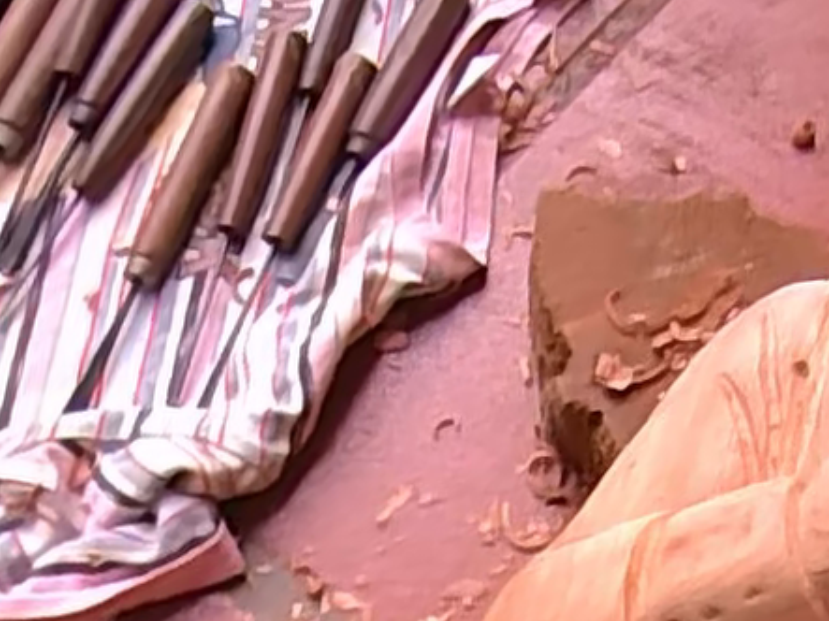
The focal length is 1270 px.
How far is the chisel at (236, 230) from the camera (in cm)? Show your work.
Endpoints: (293, 30), (176, 405)
Real size ≈ 18.1 cm
Size in the image = √((293 - 176)² + (405 - 30)²) = 393 px
Depth = focal length · real size / size in the image = 1270 · 18.1 / 393 = 58.5 cm
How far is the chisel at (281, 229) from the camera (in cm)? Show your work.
Endpoints: (347, 51), (207, 404)
Real size ≈ 17.1 cm
Size in the image = √((347 - 207)² + (404 - 51)²) = 380 px
Depth = focal length · real size / size in the image = 1270 · 17.1 / 380 = 57.1 cm
